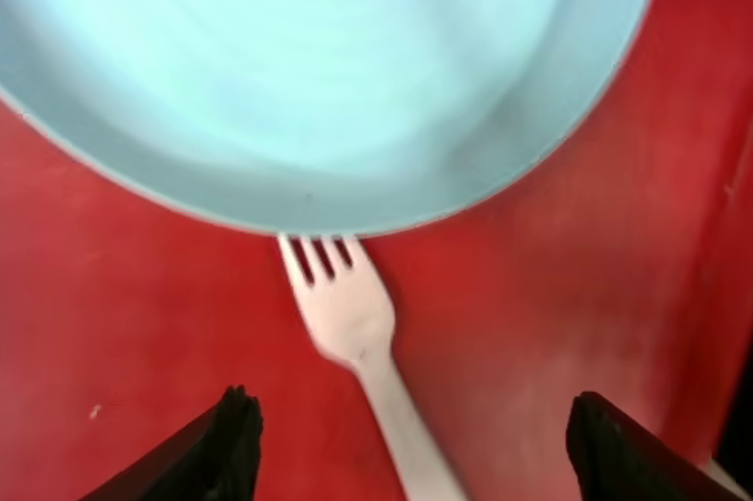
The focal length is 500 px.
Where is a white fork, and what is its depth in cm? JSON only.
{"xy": [343, 301], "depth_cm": 15.5}
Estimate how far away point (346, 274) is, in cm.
15.4
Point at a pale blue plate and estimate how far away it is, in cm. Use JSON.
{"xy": [305, 99], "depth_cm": 14.1}
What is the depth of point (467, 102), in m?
0.152
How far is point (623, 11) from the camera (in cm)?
16.0
